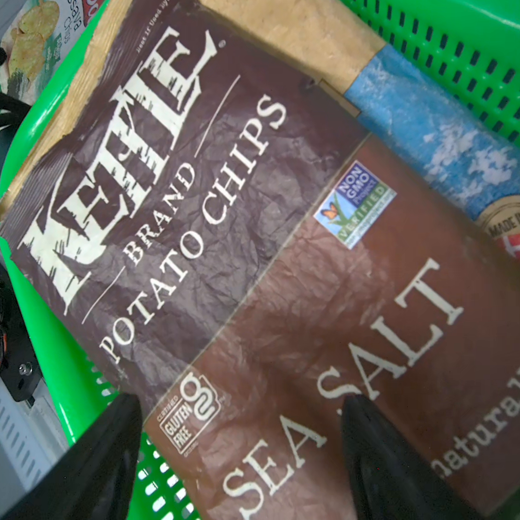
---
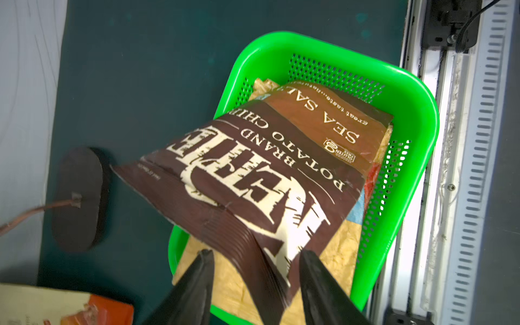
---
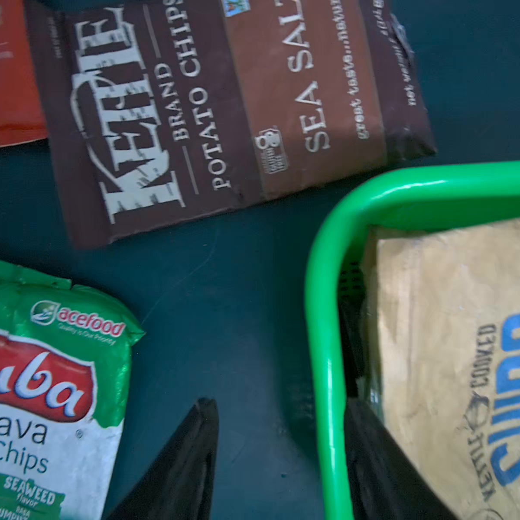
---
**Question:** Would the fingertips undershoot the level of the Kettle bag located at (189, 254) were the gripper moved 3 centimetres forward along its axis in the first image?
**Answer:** Yes.

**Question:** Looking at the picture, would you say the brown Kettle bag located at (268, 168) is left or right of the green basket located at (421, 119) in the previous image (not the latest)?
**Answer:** Left.

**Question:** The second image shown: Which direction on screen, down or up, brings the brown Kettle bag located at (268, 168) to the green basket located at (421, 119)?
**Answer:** Up.

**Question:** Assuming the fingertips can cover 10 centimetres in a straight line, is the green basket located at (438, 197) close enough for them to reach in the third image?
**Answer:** No.

